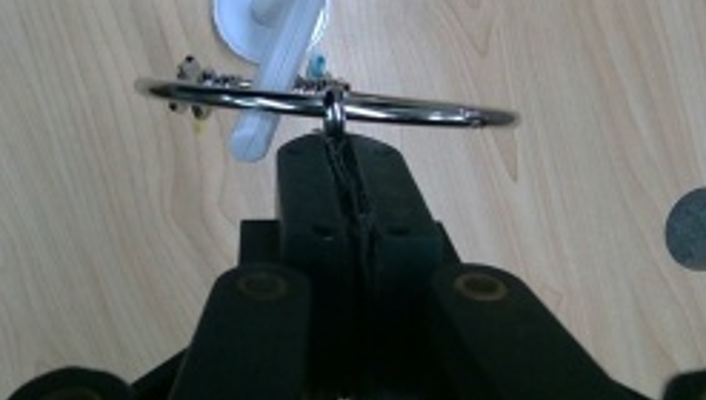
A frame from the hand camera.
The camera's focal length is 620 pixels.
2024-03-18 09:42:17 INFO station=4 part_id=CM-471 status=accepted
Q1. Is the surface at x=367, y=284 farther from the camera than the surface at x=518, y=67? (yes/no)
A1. no

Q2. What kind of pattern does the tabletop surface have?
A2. Light wood grain

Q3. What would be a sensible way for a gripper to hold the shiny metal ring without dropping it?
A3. Pinch it firmly and move slowly

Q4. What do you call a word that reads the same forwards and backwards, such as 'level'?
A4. A word like that is called a palindrome.

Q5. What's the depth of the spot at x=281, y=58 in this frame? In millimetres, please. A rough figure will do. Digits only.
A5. 110

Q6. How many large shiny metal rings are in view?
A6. There is one large shiny metal ring.

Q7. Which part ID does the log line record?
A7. CM-471

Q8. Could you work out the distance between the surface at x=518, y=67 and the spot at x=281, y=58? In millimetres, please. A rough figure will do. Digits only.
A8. 260

